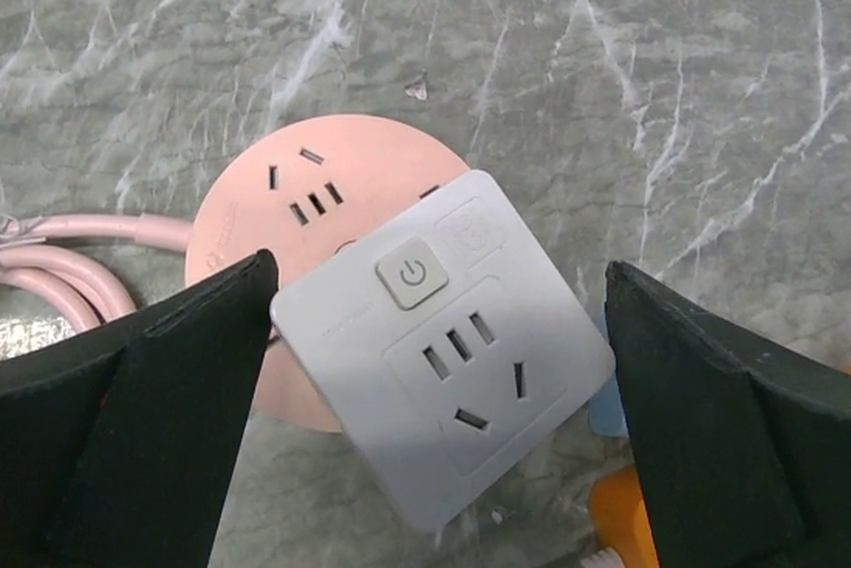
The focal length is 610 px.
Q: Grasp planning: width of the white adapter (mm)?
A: 57 mm
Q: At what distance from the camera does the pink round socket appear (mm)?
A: 189 mm
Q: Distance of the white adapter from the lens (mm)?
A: 129 mm
